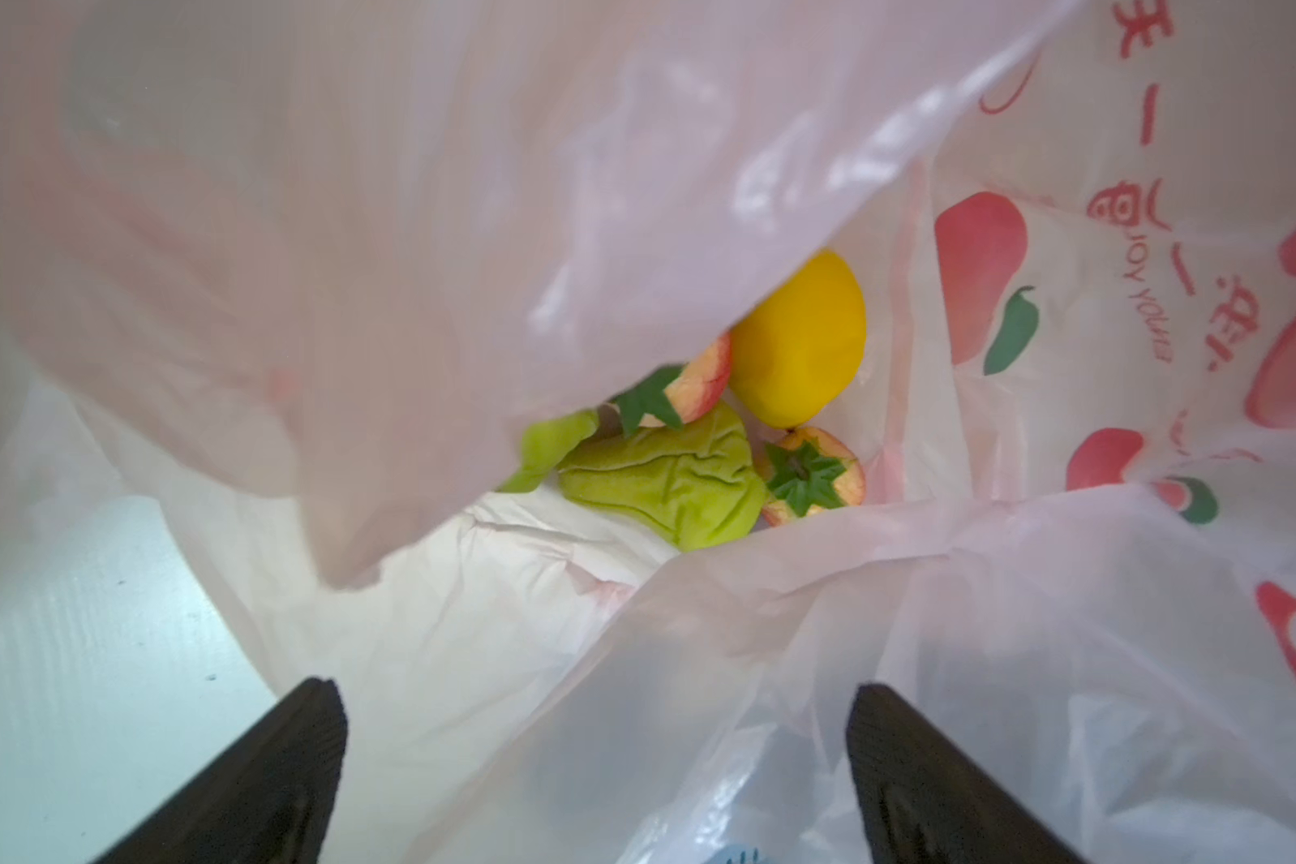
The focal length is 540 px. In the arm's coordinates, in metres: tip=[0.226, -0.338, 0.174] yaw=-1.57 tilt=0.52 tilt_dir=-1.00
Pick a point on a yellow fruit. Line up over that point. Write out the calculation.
Yellow fruit: pixel (797, 341)
Going straight down, the gripper lands at: (456, 492)
Error right in the picture ≈ 0.144 m
Error up in the picture ≈ 0.047 m
Picture right, in the arm's axes = (cos(yaw), sin(yaw)) = (cos(-1.57), sin(-1.57)) = (0.001, -1.000)
Picture up, in the arm's axes = (-sin(yaw), cos(yaw)) = (1.000, 0.001)
Move = error right · picture right + error up · picture up = 0.144 · (0.001, -1.000) + 0.047 · (1.000, 0.001) = (0.047, -0.144) m
Target = tip + move = (0.226, -0.338) + (0.047, -0.144) = (0.273, -0.482) m
Distance to move = √(0.047² + (-0.144)²) = 0.151 m
Already lined up (within 0.02 m)? 0.151 ≥ 0.02, so no
